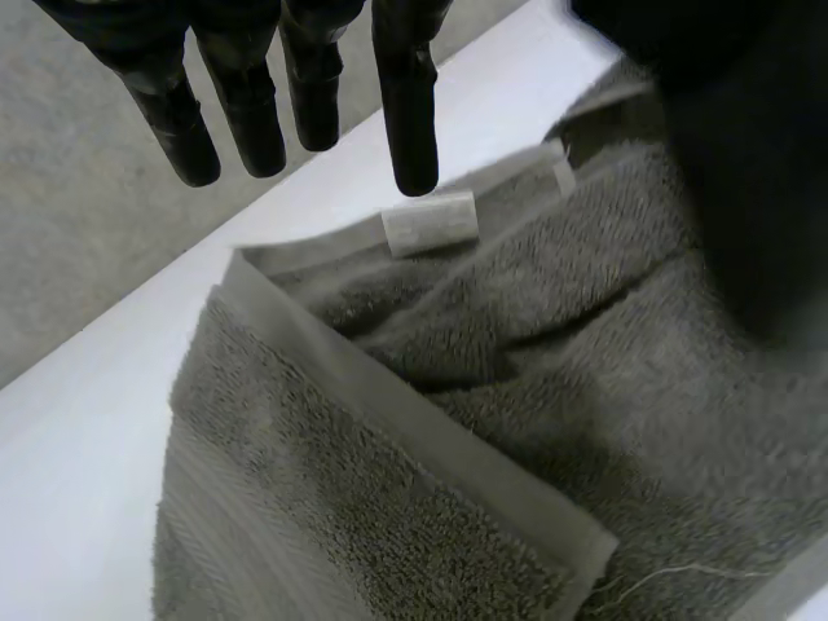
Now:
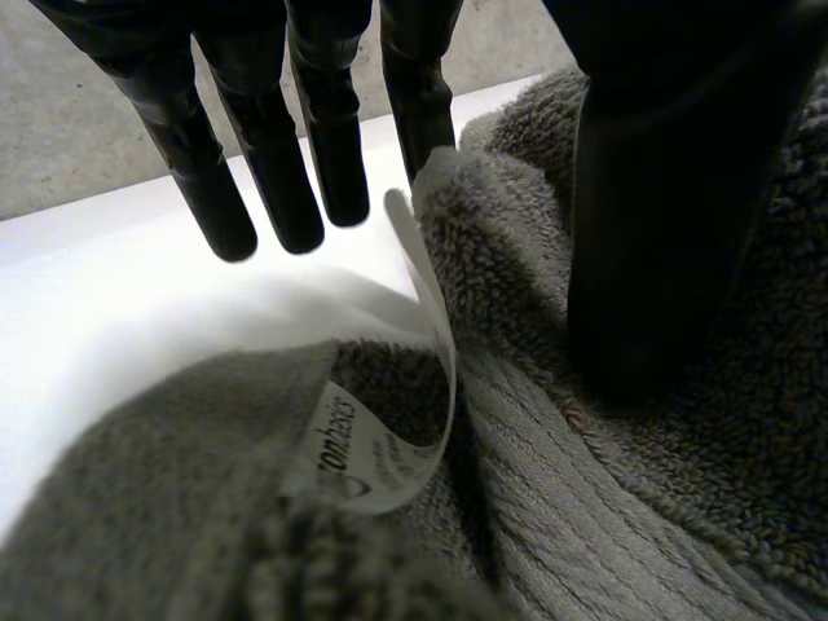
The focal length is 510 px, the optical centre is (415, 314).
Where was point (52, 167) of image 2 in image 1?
[240, 179]
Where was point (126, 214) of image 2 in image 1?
[295, 201]
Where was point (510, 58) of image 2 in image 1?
out of view
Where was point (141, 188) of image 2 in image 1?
[297, 176]
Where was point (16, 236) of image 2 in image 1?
[237, 233]
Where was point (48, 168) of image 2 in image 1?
[238, 180]
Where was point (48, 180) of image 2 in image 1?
[240, 188]
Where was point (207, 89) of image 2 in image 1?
hidden
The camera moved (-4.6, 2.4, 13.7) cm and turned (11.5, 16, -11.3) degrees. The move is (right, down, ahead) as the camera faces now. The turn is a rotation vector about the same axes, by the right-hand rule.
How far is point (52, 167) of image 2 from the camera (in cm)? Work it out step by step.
In image 1: (240, 179)
Lens distortion: small
Corrected for the turn = (240, 179) rotated by (-11.5, -16, 11.3) degrees = (96, 224)
Parallax in y = 224 - 167 = 57 px
Pixels from centre = 224 - 314 = -90 px
Depth = (focal length · move down - pixels from centre · move ahead) / parallax = (510 · 2.4 - (-90) · 13.7) / 57 = (1224 - (-1233)) / 57 = 2457 / 57 = 43.1 cm
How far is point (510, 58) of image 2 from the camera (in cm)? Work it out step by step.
In image 1: out of view, so can't triangulate
Depth ≈ 73.5 cm
